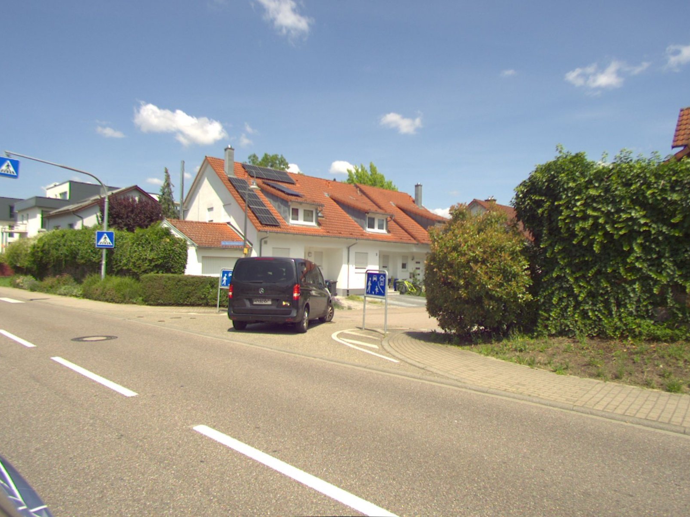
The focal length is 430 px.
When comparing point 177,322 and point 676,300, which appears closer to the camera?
point 676,300

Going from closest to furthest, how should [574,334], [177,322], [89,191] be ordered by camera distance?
[574,334], [177,322], [89,191]

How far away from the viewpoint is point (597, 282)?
7.40 m

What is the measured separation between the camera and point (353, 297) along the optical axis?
80.9ft

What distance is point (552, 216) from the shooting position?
25.6 ft

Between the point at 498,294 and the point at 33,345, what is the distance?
871 centimetres

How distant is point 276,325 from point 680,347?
300 inches

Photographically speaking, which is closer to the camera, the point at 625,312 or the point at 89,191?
the point at 625,312

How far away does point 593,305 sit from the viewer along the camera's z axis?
7.42 m

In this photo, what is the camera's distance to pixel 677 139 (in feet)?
47.1

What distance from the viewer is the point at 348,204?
1126 inches

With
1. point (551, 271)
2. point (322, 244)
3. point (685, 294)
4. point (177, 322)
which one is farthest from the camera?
point (322, 244)

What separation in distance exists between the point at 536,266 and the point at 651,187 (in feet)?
8.01

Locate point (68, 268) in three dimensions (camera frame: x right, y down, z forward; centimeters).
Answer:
(-1689, 59, 2625)

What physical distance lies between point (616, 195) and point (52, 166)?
69.2 feet

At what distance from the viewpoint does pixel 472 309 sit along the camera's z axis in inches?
338

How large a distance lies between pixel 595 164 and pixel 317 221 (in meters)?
18.8

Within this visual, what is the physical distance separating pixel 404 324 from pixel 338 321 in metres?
2.23

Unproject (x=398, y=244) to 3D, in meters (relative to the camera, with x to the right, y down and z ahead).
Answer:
(3.66, -0.91, 29.51)

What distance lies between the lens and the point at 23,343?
8661 mm

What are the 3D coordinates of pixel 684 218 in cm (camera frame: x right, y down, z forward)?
(504, -59, 639)

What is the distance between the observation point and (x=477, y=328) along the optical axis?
30.4 ft

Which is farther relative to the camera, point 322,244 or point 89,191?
point 89,191
